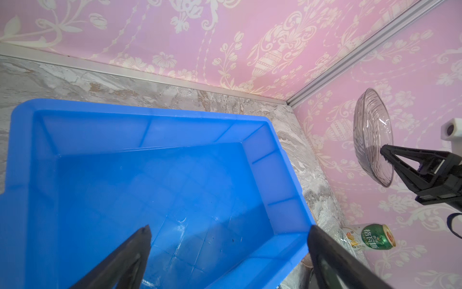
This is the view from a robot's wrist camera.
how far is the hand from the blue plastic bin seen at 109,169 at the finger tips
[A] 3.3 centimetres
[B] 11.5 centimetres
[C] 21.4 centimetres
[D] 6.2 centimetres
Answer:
C
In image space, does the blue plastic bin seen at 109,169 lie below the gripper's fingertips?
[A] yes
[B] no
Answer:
B
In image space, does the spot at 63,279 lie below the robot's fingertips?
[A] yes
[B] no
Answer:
A
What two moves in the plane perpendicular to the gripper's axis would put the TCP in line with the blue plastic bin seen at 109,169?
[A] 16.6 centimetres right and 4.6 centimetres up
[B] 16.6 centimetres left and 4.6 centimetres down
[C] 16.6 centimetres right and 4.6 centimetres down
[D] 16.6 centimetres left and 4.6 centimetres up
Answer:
B
